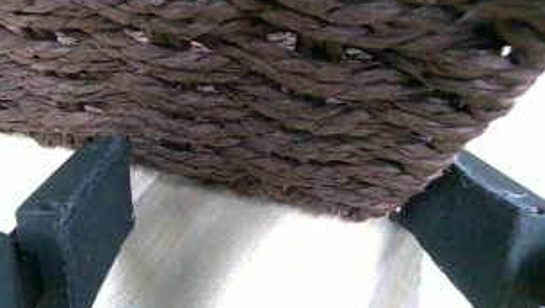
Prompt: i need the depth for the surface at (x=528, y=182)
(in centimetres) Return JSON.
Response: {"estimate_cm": 11.7}

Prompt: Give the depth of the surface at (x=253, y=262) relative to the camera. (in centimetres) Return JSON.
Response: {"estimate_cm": 10.1}

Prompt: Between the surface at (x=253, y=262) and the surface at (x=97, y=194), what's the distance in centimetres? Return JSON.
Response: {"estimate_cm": 4.7}

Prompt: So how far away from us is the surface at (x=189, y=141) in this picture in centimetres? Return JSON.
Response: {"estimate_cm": 8.2}

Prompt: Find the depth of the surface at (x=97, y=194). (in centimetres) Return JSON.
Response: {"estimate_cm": 6.9}

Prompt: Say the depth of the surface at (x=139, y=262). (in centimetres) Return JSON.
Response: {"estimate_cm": 9.6}

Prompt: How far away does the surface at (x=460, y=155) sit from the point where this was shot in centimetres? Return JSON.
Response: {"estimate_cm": 8.1}

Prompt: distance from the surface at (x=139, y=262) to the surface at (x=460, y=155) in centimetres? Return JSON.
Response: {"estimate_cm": 7.7}

